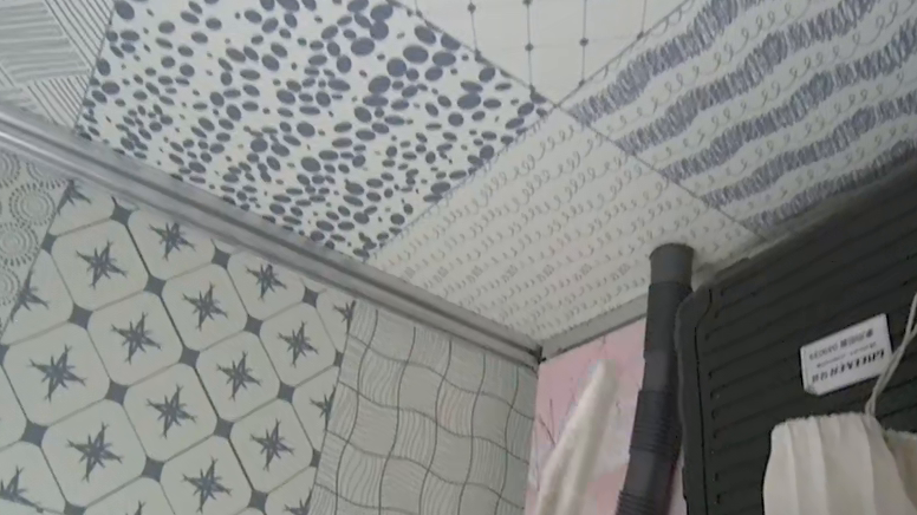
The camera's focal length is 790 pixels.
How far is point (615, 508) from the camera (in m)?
0.838
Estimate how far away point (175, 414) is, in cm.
82.6
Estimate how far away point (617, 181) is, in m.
0.761
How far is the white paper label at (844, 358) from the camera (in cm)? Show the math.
True span ~ 6.5 cm
Edge pixels: (802, 376), (890, 340)
Span in pixels = sqrt((890 - 802)**2 + (376 - 340)**2) = 95 px
Depth = focal length * true span / span in pixels = 790 * 6.5 / 95 = 54.1 cm
